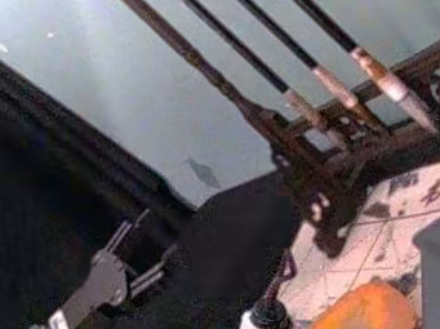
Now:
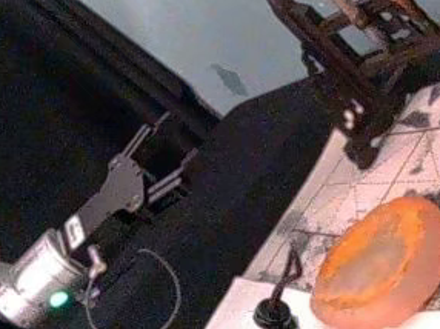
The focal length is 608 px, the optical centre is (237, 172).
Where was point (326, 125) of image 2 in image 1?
[296, 217]
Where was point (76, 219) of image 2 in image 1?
[60, 314]
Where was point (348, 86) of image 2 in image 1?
[314, 181]
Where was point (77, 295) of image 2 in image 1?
out of view
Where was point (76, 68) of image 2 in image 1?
[55, 166]
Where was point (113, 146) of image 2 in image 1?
[92, 242]
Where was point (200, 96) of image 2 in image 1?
[175, 188]
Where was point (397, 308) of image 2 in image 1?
out of view
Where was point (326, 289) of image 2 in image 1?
out of view
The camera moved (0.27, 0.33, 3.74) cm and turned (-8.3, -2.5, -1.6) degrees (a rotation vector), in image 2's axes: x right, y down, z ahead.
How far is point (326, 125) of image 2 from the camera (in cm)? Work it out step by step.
Match in image 1: (296, 217)
Lens distortion: small
Corrected for the turn = (296, 217) rotated by (8.3, 2.5, 1.6) degrees = (323, 131)
Parallax in y = 131 - 125 = 6 px, too small to triangulate
Estimated depth ≈ 62.6 cm
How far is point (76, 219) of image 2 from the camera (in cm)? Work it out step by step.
Match in image 1: (60, 314)
Lens distortion: small
Corrected for the turn = (60, 314) rotated by (8.3, 2.5, 1.6) degrees = (89, 218)
Parallax in x = 89 - 76 = 13 px
Pixels from centre = 89 - 237 = -148 px
Depth = (focal length · move right - pixels from centre · move ahead) / parallax = (608 · 0.27 - (-148) · 3.74) / 13 = (164.16 - (-553.52)) / 13 = 717.68 / 13 = 55.2 cm
